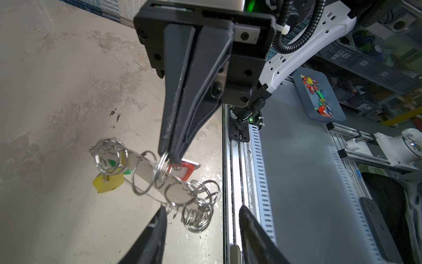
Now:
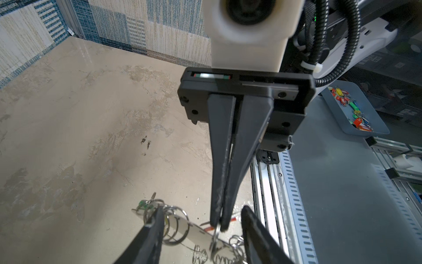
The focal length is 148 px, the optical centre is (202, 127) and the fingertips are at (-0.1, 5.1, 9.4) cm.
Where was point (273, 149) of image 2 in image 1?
[237, 103]
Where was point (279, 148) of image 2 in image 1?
[242, 102]
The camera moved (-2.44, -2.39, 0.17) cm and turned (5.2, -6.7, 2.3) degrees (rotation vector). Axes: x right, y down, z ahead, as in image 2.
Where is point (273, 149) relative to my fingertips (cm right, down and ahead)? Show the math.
In image 1: (237, 103)
Lens distortion: small, but non-square pixels can throw off triangulation
Estimated depth ≈ 14.5 cm
Right of the camera ≈ 7.0 cm
Down from the camera ≈ 2.0 cm
Offset = (right, down, depth) - fingertips = (7.0, 2.0, 14.5) - (-0.1, 5.1, 9.4) = (7.1, -3.1, 5.1) cm
Between the fingers? no
